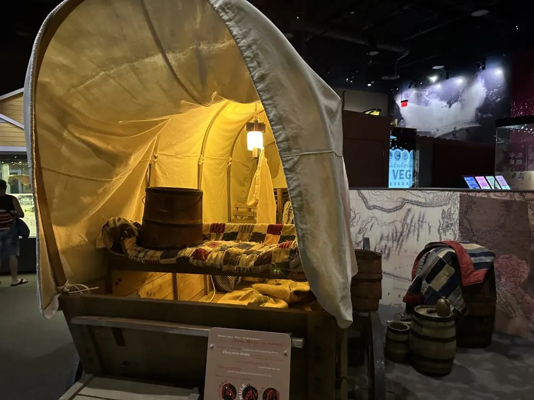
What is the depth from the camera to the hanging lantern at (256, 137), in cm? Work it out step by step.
Opposite edges: (255, 118), (255, 149)
Real span across the line of sight ≈ 30.1 cm
Span in the image = 149 - 118 = 31 px
Focal length ≈ 380 px
Distance from the camera = focal length · real span / span in the image = 380 · 30.1 / 31 = 369.0 cm
